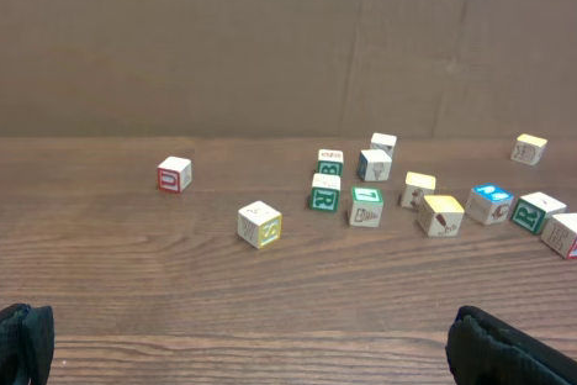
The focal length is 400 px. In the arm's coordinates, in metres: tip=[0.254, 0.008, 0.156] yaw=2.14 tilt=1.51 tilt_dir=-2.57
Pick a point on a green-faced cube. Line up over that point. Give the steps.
Green-faced cube: at (536, 207)
Going straight down, the gripper lands: below the picture
Error right in the picture ≈ 0.308 m
Error up in the picture ≈ 0.274 m
Picture right, in the arm's axes = (cos(yaw), sin(yaw)) = (cos(2.14), sin(2.14)) = (-0.539, 0.842)
Picture up, in the arm's axes = (-sin(yaw), cos(yaw)) = (-0.842, -0.539)
Move = error right * picture right + error up * picture up = 0.308 * (-0.539, 0.842) + 0.274 * (-0.842, -0.539) = (-0.397, 0.112) m
Target = tip + move = (0.254, 0.008) + (-0.397, 0.112) = (-0.143, 0.120) m
Length of the move = sqrt((-0.397)^2 + 0.112^2) = 0.412 m
Lined up to begin with (within 0.02 m)? 0.412 >= 0.02, so no
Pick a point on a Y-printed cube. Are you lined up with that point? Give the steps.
Y-printed cube: at (260, 220)
Going straight down, the gripper lands: below the picture
Error right in the picture ≈ 0.026 m
Error up in the picture ≈ 0.247 m
Picture right, in the arm's axes = (cos(yaw), sin(yaw)) = (cos(2.14), sin(2.14)) = (-0.539, 0.842)
Picture up, in the arm's axes = (-sin(yaw), cos(yaw)) = (-0.842, -0.539)
Move = error right * picture right + error up * picture up = 0.026 * (-0.539, 0.842) + 0.247 * (-0.842, -0.539) = (-0.222, -0.111) m
Target = tip + move = (0.254, 0.008) + (-0.222, -0.111) = (0.032, -0.103) m
Length of the move = sqrt((-0.222)^2 + (-0.111)^2) = 0.248 m
Lined up (within 0.02 m)? 0.248 >= 0.02, so no
